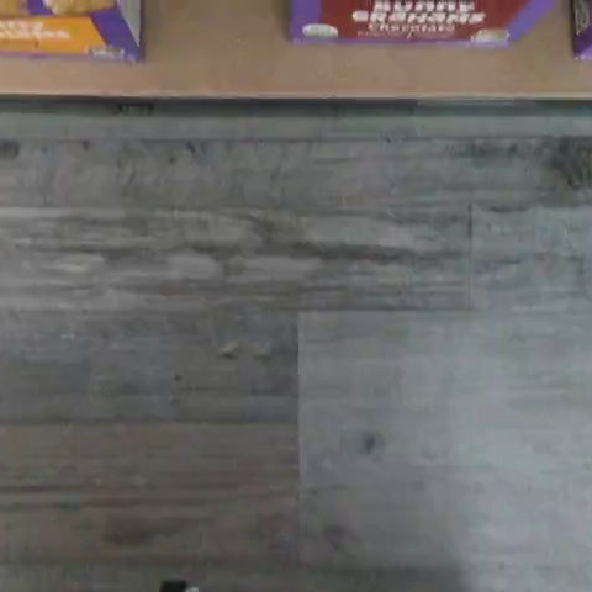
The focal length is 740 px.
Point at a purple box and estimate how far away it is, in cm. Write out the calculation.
Pixel: (482, 24)
Edges: (291, 23), (537, 23)
Apparent size = 537 - 291 = 246 px
Real size: about 13.8 cm
Distance from the camera = focal length * real size / apparent size = 740 * 13.8 / 246 = 41.5 cm
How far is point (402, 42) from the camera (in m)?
0.456
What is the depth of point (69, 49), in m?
0.442
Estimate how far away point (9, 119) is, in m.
0.541
